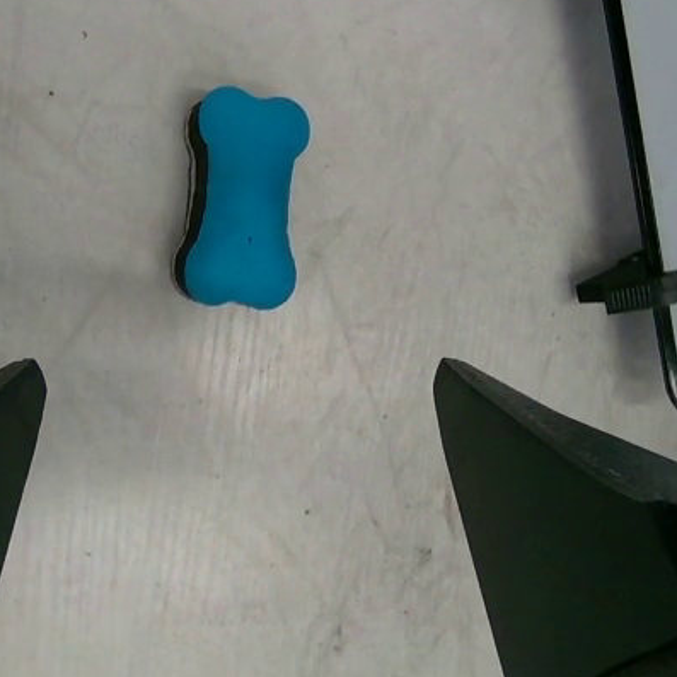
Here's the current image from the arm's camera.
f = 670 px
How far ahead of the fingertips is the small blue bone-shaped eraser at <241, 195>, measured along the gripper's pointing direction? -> 8.2 cm
